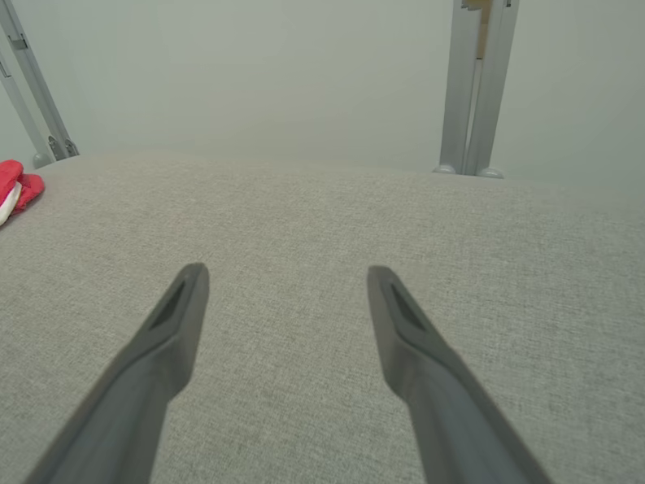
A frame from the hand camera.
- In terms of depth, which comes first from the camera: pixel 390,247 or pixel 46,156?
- Pixel 390,247 is nearer the lens.
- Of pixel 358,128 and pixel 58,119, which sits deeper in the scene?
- It's pixel 58,119.
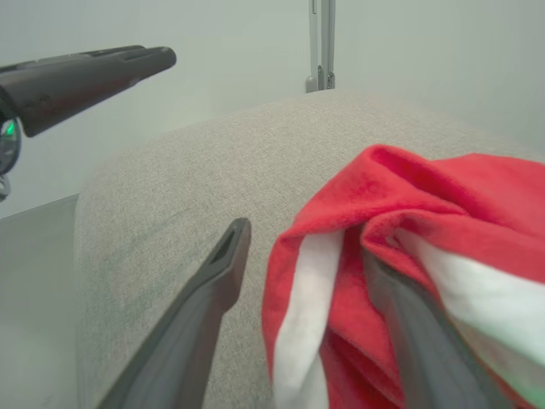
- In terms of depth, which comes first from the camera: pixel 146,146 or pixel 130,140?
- Pixel 146,146 is nearer the lens.
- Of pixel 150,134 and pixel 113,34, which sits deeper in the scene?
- It's pixel 150,134.
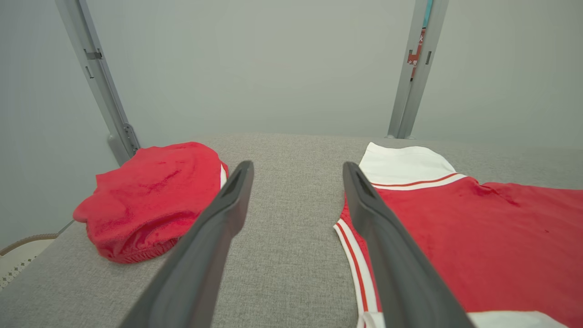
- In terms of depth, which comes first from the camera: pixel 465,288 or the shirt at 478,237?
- Pixel 465,288 is nearer the lens.
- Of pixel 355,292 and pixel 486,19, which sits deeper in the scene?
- It's pixel 486,19.
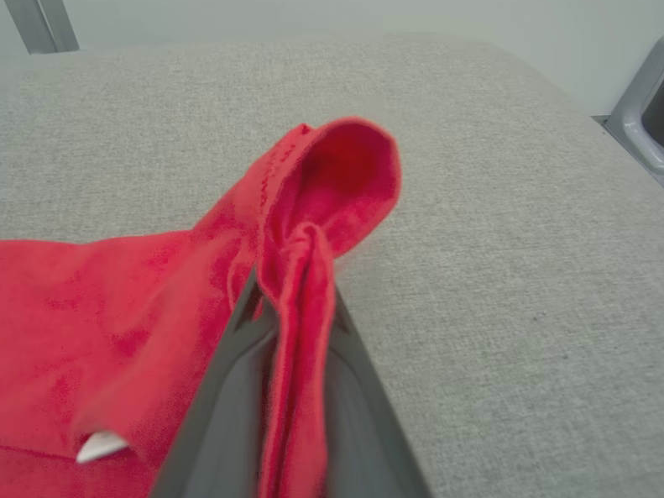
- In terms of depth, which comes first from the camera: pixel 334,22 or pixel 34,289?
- Pixel 34,289 is nearer the lens.
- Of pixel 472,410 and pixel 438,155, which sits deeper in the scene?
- It's pixel 438,155.
